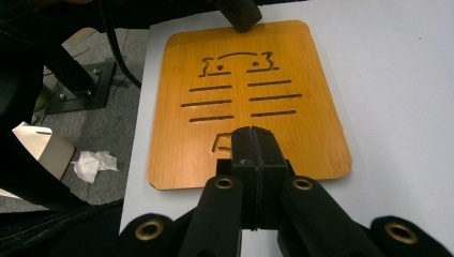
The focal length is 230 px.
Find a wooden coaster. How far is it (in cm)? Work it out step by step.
Position in the image: (243, 79)
Edges: (155, 110), (330, 98)
Apparent size = sqrt((330 - 155)^2 + (110 - 98)^2) = 175 px
Physical size: about 14.0 cm
Depth = focal length * physical size / apparent size = 230 * 14.0 / 175 = 18.4 cm
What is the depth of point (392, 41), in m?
0.219
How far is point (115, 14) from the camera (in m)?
0.272
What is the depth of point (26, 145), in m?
0.894
